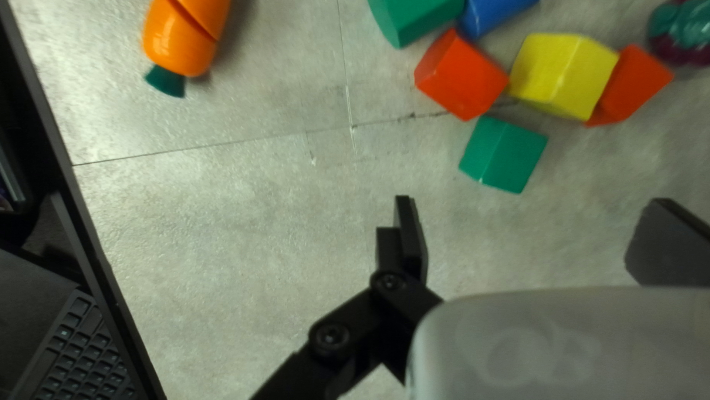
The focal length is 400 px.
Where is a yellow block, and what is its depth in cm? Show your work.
Pixel: (563, 66)
Opposite edges: (519, 52), (602, 91)
Apparent size = sqrt((602 - 519)**2 + (91 - 52)**2) = 92 px
Physical size ~ 5.3 cm
Distance from the camera = focal length * physical size / apparent size = 400 * 5.3 / 92 = 23.0 cm
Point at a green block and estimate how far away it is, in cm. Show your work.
Pixel: (504, 149)
Opposite edges: (469, 141), (534, 168)
Apparent size = sqrt((534 - 469)**2 + (168 - 141)**2) = 70 px
Physical size ~ 4.3 cm
Distance from the camera = focal length * physical size / apparent size = 400 * 4.3 / 70 = 24.6 cm
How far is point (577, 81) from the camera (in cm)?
22.6
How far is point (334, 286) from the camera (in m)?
0.292
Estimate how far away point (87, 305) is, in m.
0.446
